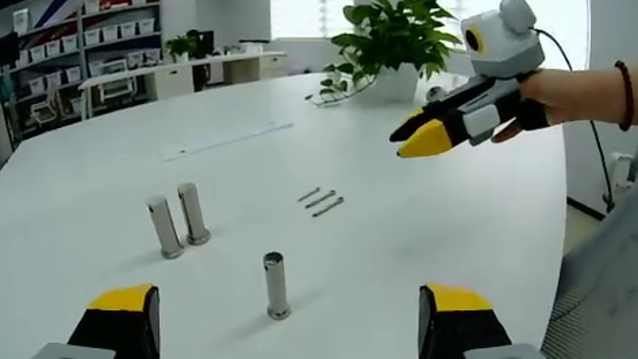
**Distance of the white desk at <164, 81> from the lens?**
264.4 cm.

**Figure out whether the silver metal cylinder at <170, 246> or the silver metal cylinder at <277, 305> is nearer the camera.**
The silver metal cylinder at <277, 305>.

